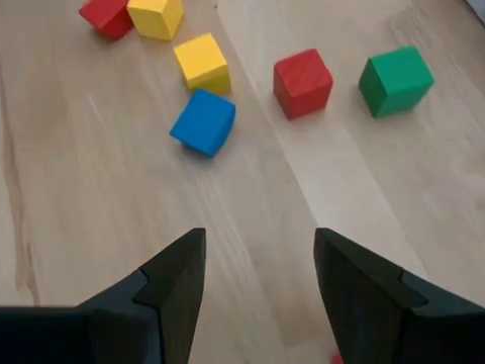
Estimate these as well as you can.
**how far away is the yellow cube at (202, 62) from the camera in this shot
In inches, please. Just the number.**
8.7

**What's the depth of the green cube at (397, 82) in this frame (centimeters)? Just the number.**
19.9

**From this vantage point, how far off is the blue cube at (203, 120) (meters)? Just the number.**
0.216

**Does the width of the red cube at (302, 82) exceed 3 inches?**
No

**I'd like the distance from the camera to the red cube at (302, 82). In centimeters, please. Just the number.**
20.5

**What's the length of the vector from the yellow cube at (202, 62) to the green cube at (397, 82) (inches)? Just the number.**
4.9

